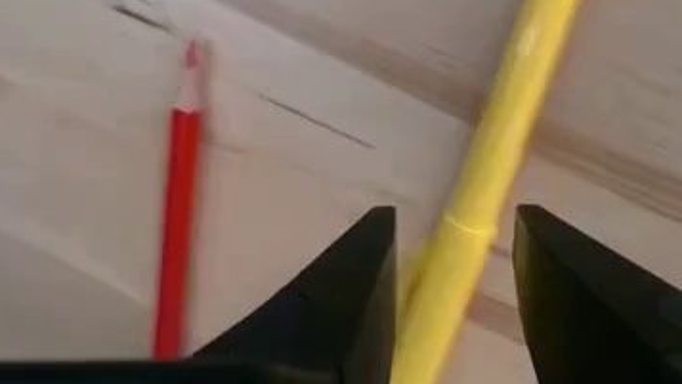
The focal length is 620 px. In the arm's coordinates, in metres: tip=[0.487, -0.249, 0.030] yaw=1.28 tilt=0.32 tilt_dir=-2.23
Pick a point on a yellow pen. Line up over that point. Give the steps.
Yellow pen: at (449, 266)
Going straight down, the gripper lands at: (485, 186)
Gap right in the picture ≈ -0.008 m
Gap up in the picture ≈ -0.020 m
Picture right, in the arm's axes = (cos(yaw), sin(yaw)) = (cos(1.28), sin(1.28)) = (0.287, 0.958)
Picture up, in the arm's axes = (-sin(yaw), cos(yaw)) = (-0.958, 0.287)
Move = gap right × picture right + gap up × picture up = -0.008 × (0.287, 0.958) + (-0.020) × (-0.958, 0.287) = (0.017, -0.013) m
Goal = tip + move = (0.487, -0.249) + (0.017, -0.013) = (0.504, -0.262) m
Length of the move = √(0.017² + (-0.013)²) = 0.021 m
Lined up before moving (within 0.02 m)? 0.021 ≥ 0.02, so no
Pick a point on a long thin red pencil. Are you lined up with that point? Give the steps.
Long thin red pencil: at (186, 115)
Going straight down, the gripper lands at: (485, 186)
Gap right in the picture ≈ -0.070 m
Gap up in the picture ≈ 0.011 m
Picture right, in the arm's axes = (cos(yaw), sin(yaw)) = (cos(1.28), sin(1.28)) = (0.287, 0.958)
Picture up, in the arm's axes = (-sin(yaw), cos(yaw)) = (-0.958, 0.287)
Move = gap right × picture right + gap up × picture up = -0.070 × (0.287, 0.958) + 0.011 × (-0.958, 0.287) = (-0.031, -0.064) m
Goal = tip + move = (0.487, -0.249) + (-0.031, -0.064) = (0.456, -0.313) m
Length of the move = √((-0.031)² + (-0.064)²) = 0.071 m
Lined up (within 0.02 m)? 0.071 ≥ 0.02, so no
